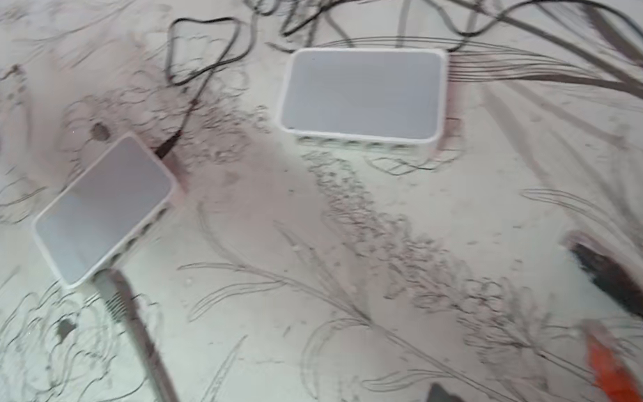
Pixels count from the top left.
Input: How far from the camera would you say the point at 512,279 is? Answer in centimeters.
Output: 30.1 cm or so.
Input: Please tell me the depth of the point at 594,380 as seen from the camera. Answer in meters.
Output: I'd say 0.278 m.
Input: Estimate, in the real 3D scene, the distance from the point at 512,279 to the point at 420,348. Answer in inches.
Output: Somewhere around 2.4 in.
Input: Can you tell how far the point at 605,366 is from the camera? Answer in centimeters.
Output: Approximately 27.2 cm.
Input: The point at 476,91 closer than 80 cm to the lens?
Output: yes
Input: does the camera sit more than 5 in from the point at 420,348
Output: yes
